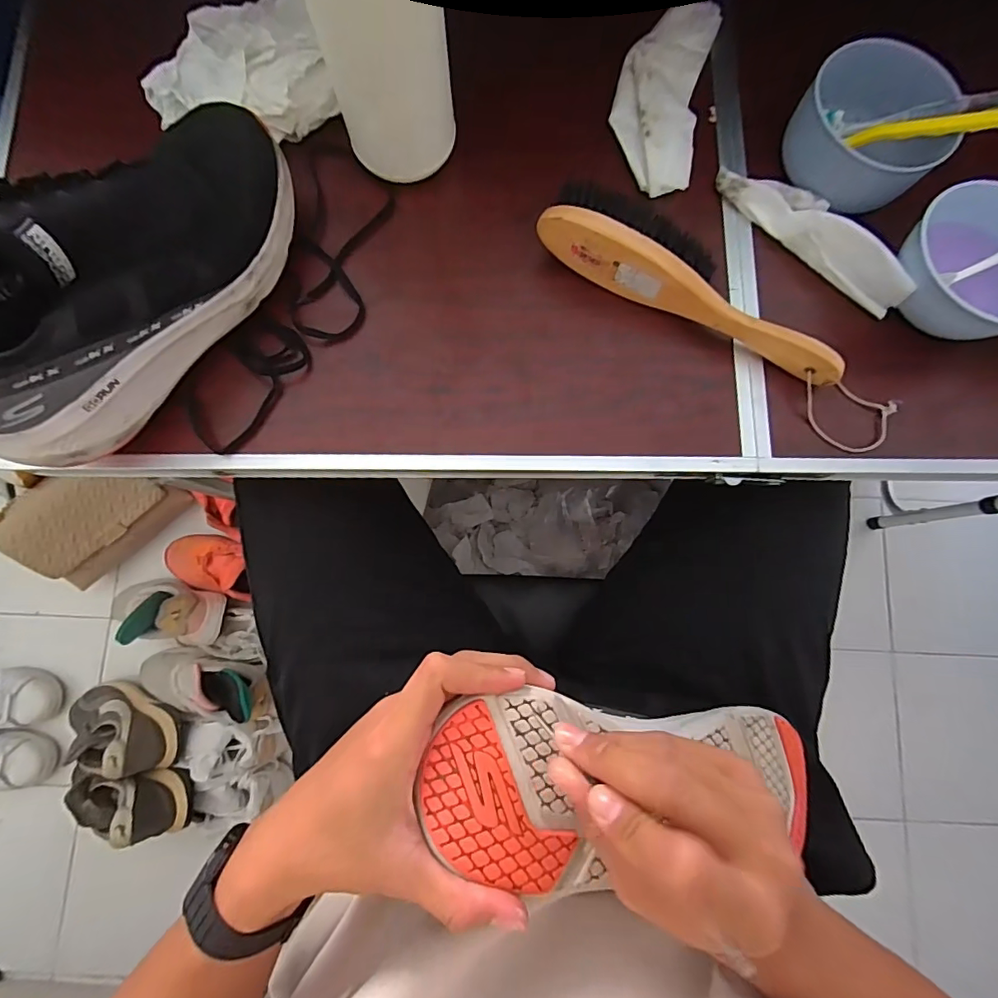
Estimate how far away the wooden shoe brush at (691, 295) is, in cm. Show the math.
Edge pixels: (539, 215), (842, 379)
Actual size across the line of sight ≈ 25.0 cm
Apparent size = √((842 − 539)² + (379 − 215)²) = 345 px
Focal length ≈ 490 px
Depth = focal length × actual size ÷ apparent size = 490 × 25.0 ÷ 345 = 35.5 cm
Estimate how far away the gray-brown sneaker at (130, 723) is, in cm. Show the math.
Edge pixels: (69, 723), (180, 723)
Actual size across the line of sight ≈ 18.5 cm
Apparent size = 180 − 69 = 111 px
Depth = focal length × actual size ÷ apparent size = 490 × 18.5 ÷ 111 = 81.7 cm
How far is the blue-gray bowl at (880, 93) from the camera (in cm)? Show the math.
Edge pixels: (782, 137), (962, 137)
Actual size across the line of sight ≈ 13.4 cm
Apparent size = 962 − 782 = 180 px
Depth = focal length × actual size ÷ apparent size = 490 × 13.4 ÷ 180 = 36.5 cm
